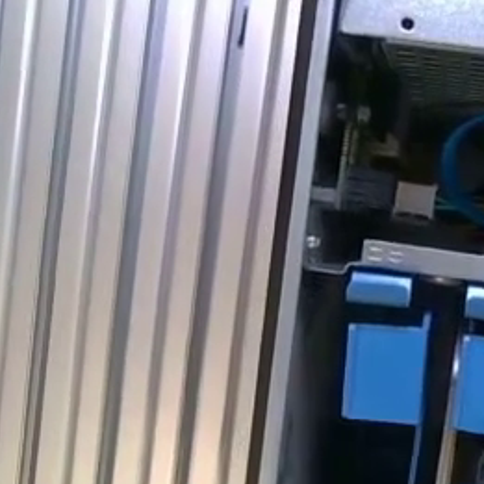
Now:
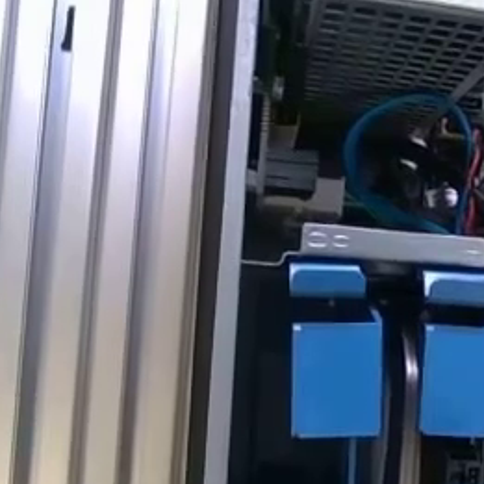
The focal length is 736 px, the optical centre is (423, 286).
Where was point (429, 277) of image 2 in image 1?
[470, 293]
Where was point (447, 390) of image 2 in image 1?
[480, 394]
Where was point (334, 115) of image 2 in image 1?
[445, 119]
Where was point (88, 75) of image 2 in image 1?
[254, 68]
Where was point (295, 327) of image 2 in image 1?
[351, 327]
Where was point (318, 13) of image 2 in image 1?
[391, 54]
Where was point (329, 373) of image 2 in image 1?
[377, 368]
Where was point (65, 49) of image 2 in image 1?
[237, 46]
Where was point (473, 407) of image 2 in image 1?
out of view
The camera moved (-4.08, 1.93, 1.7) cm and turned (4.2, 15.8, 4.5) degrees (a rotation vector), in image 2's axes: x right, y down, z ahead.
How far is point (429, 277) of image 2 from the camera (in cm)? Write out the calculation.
Match in image 1: (470, 293)
Lens distortion: small
Without the rotation = (470, 293) rotated by (-4.2, -15.8, -4.5) degrees = (267, 352)
Parallax in x = 267 − 429 = -162 px
Pixels from centre = 267 − 423 = -156 px
Depth = (focal length × move right − pixels from centre × move ahead) / parallax = (736 × (-4.08) − (-156) × 1.7) / (-162) = (-3002.88 − (-265.2)) / (-162) = -2737.68 / (-162) = 16.9 cm
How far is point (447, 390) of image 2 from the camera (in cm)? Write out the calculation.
Match in image 1: (480, 394)
Lens distortion: small
Without the rotation = (480, 394) rotated by (-4.2, -15.8, -4.5) degrees = (285, 455)
Parallax in x = 285 − 447 = -162 px
Pixels from centre = 285 − 423 = -138 px
Depth = (focal length × move right − pixels from centre × move ahead) / parallax = (736 × (-4.08) − (-138) × 1.7) / (-162) = (-3002.88 − (-234.6)) / (-162) = -2768.28 / (-162) = 17.1 cm
